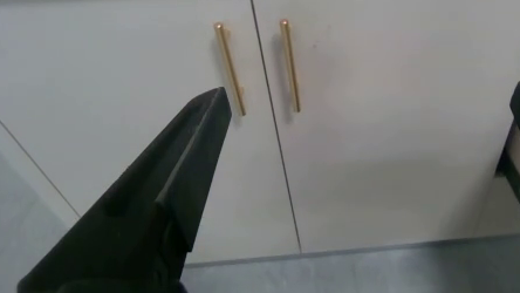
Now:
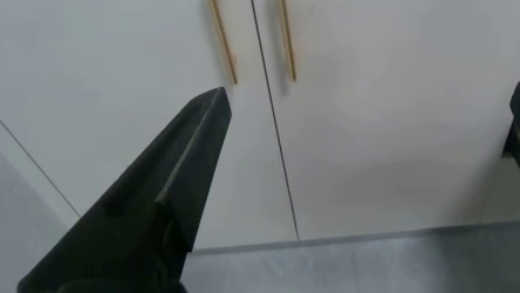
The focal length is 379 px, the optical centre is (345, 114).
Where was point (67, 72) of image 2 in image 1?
[87, 104]
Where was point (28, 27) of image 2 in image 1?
[53, 66]
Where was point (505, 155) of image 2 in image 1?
[497, 173]
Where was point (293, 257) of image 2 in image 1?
[295, 267]
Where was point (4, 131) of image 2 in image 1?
[27, 157]
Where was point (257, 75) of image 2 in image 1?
[263, 106]
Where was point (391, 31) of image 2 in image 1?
[389, 65]
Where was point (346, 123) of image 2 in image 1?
[346, 147]
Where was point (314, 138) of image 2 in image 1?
[316, 161]
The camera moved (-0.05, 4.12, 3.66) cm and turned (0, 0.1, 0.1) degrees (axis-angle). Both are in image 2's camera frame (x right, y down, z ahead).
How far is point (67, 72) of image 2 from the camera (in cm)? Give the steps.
Same point in image 1: (87, 104)
Lens distortion: too large to triangulate
Depth by eye ≈ 47.7 cm
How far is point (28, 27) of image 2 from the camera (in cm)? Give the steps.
Same point in image 1: (53, 66)
Lens distortion: too large to triangulate
Depth by eye ≈ 43.3 cm
